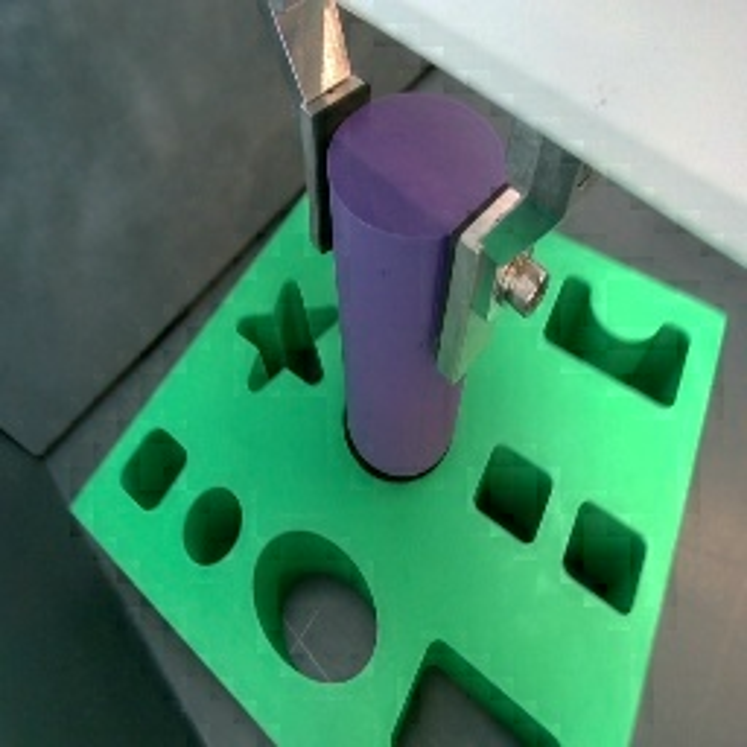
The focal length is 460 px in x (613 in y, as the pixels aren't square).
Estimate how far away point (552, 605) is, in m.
0.174
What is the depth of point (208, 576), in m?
0.191
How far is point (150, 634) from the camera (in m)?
0.227
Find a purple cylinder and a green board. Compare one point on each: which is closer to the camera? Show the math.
Purple cylinder: at (407, 170), depth ≈ 12.6 cm
Green board: at (529, 567), depth ≈ 18.1 cm
Comparison: 12.6 < 18.1
Closer to the camera: purple cylinder
